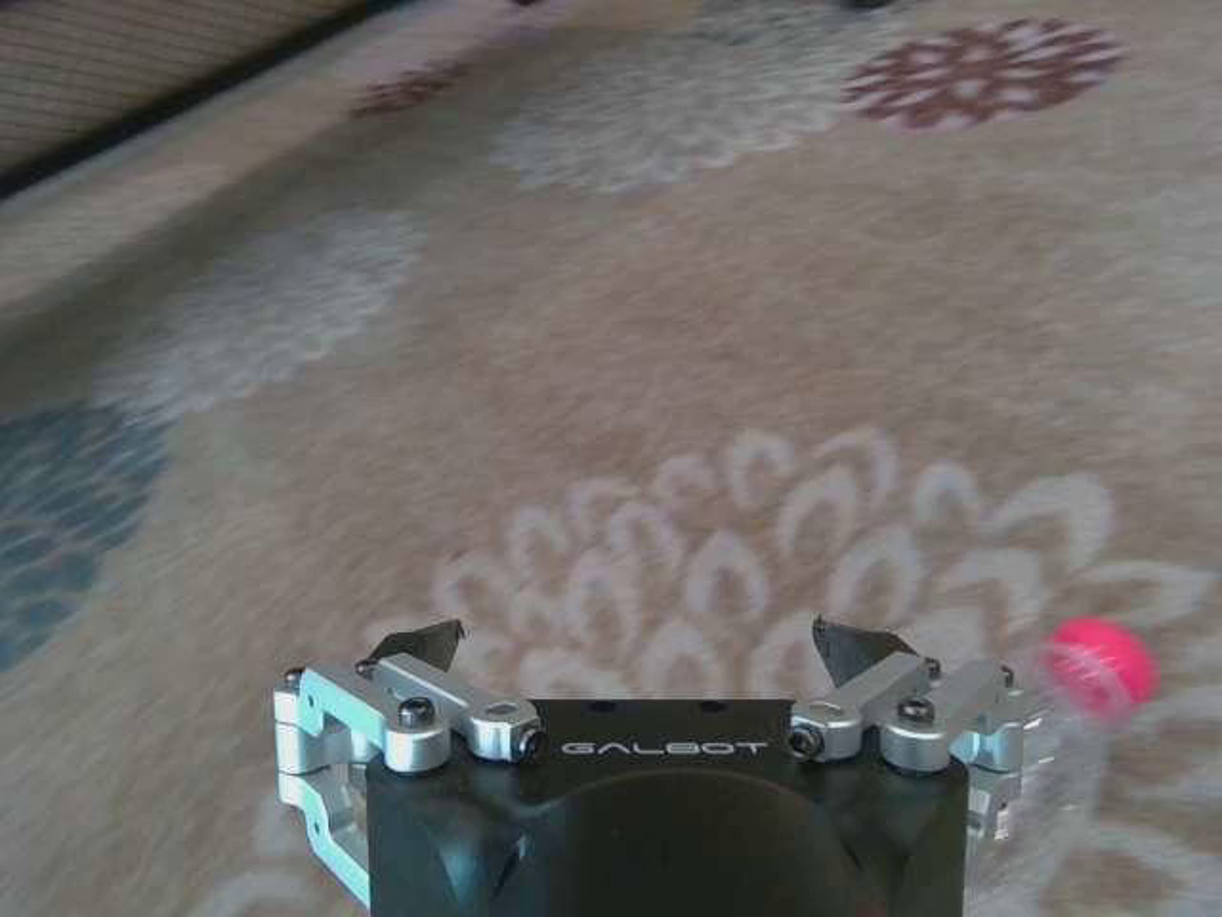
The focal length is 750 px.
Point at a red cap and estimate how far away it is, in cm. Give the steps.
Location: (1102, 669)
Edges: (1070, 696), (1132, 634)
Apparent size = √((1132 − 1070)² + (696 − 634)²) = 88 px
Actual size ≈ 2.9 cm
Distance = focal length × actual size ÷ apparent size = 750 × 2.9 ÷ 88 = 24.7 cm
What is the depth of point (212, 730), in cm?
37.8
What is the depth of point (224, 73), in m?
1.470
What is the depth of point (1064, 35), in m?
0.647
